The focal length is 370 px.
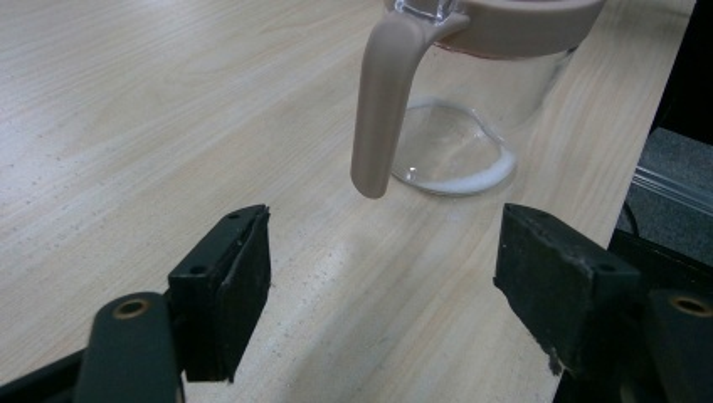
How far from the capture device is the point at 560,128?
223mm

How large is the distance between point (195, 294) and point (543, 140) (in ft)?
0.695

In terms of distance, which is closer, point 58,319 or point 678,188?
point 58,319

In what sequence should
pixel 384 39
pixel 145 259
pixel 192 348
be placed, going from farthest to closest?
pixel 145 259
pixel 384 39
pixel 192 348

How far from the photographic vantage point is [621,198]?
189mm

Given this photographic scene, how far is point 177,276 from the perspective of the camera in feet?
0.212

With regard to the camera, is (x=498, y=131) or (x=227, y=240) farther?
(x=498, y=131)

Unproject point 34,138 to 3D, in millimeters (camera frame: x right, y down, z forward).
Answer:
(-171, -34, 192)

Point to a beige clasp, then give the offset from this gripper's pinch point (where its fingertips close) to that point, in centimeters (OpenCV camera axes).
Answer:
(382, 108), offset (-0.1, -3.8, 0.7)

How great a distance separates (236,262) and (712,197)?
48.43 inches

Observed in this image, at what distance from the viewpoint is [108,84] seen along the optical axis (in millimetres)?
225

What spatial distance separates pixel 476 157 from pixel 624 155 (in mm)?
105

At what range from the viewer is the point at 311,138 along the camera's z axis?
0.205 m

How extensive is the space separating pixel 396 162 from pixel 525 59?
0.077m

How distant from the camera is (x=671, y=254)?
360 millimetres

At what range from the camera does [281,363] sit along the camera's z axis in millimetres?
133

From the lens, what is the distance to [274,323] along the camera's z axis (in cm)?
14.2

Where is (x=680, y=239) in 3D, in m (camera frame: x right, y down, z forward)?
(0.763, 0.089, 0.854)
